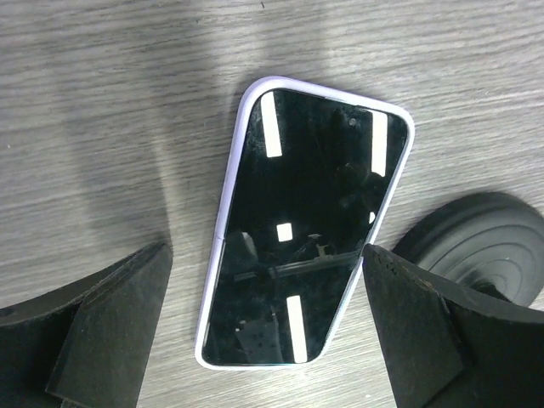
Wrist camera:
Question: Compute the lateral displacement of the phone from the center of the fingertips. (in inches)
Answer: 0.7 inches to the right

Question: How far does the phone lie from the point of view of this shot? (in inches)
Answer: about 6.0 inches

